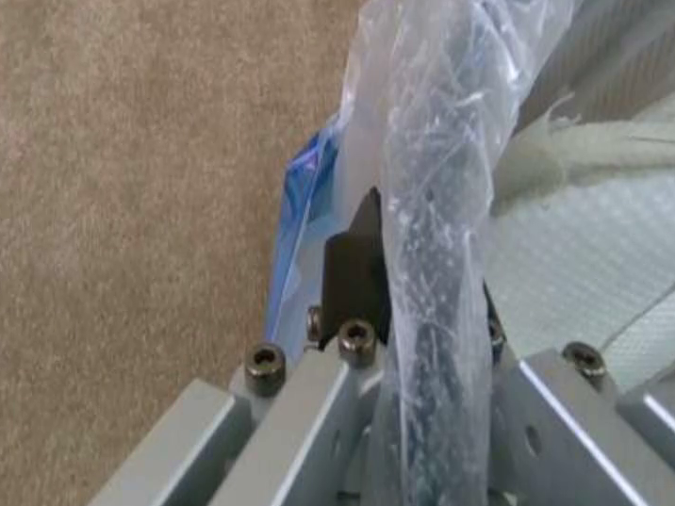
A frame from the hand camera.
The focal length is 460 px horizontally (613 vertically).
Of the point at 348,444 and the point at 255,66, the one nearer the lens is the point at 348,444.
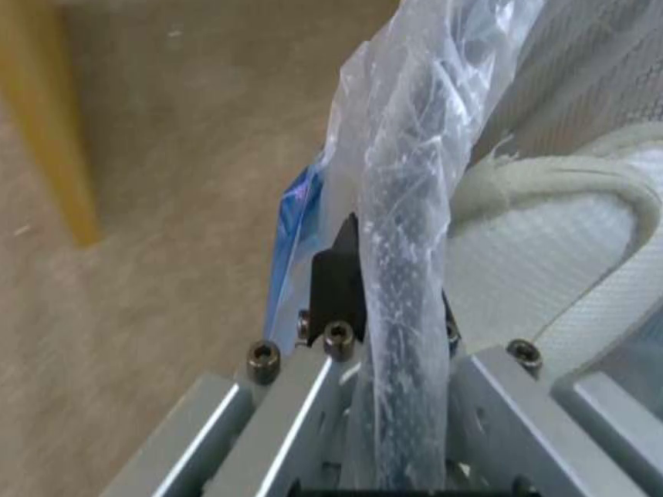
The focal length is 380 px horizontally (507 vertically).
Of the point at 179,59 and the point at 39,233, the one nearer the lens is the point at 39,233.
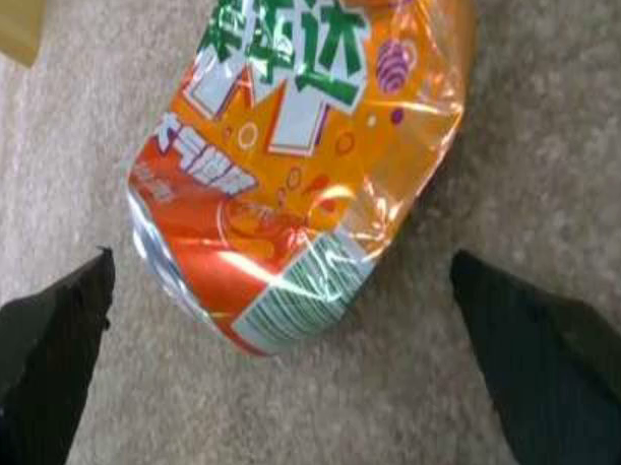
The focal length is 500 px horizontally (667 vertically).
Of the point at 3,210 and the point at 478,351, the one nearer the lens is the point at 478,351.
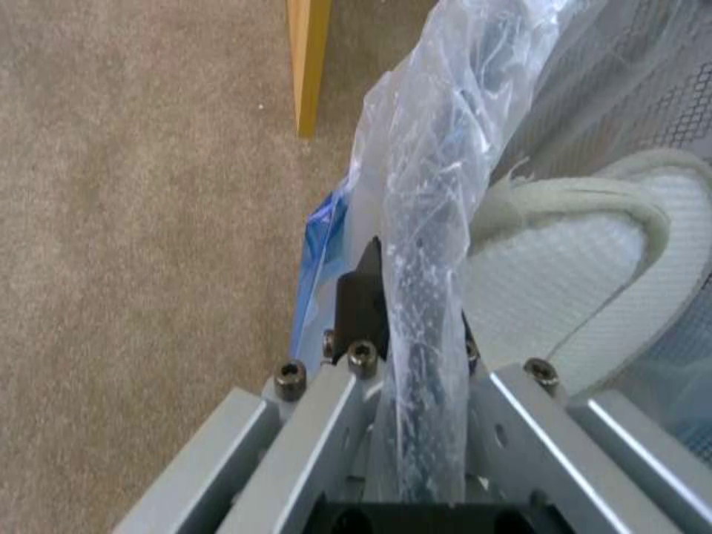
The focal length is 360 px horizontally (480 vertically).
Of the point at 57,33 and the point at 38,483, the one nearer the lens is the point at 38,483.
